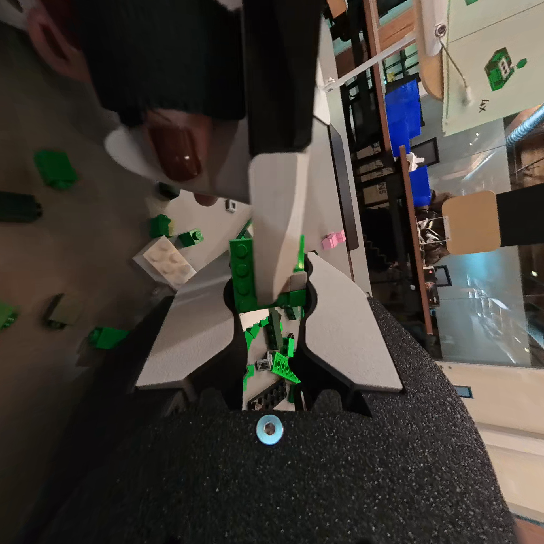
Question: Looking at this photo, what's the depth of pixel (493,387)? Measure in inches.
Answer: ~124.4 in

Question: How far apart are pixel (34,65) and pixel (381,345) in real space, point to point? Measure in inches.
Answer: ~6.5 in

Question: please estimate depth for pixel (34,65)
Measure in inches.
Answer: ~3.5 in

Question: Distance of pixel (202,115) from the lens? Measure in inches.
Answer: ~2.4 in

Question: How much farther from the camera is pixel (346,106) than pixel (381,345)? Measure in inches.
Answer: ~75.9 in

